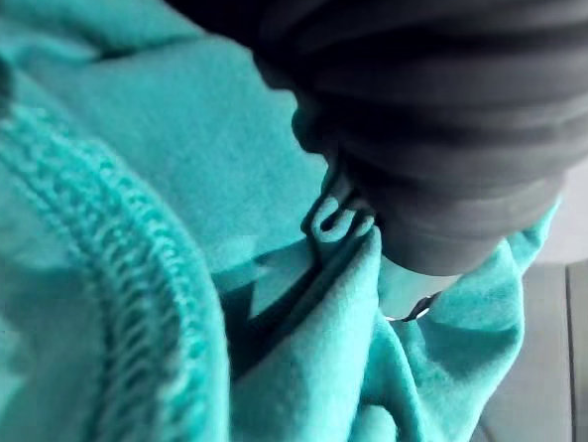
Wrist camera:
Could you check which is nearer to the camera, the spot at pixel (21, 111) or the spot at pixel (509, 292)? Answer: the spot at pixel (21, 111)
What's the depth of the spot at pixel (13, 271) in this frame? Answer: 8 centimeters
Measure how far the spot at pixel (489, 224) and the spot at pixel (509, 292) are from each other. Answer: 6 centimeters
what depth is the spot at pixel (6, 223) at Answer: 8 centimeters
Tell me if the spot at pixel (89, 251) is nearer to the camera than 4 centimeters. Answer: no
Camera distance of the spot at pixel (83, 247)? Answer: 8 centimeters
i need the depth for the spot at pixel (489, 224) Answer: 7 centimeters
